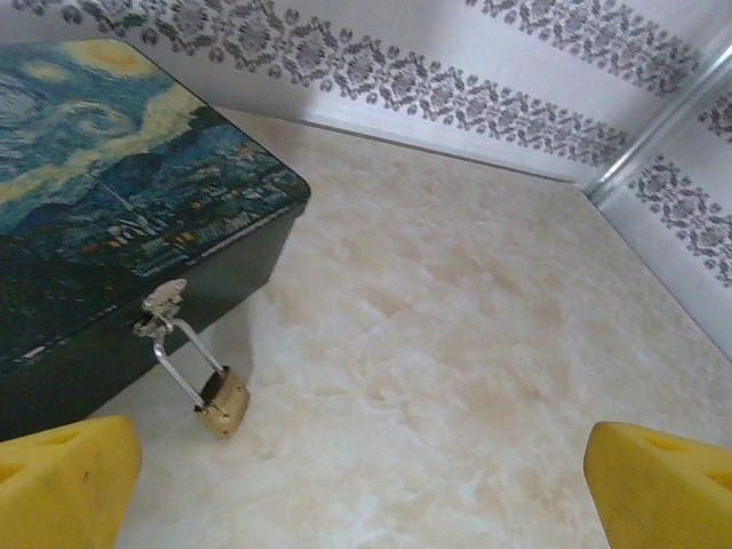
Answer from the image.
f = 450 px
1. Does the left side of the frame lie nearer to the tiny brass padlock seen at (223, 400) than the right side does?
Yes
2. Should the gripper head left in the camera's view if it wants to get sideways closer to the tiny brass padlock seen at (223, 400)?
Yes
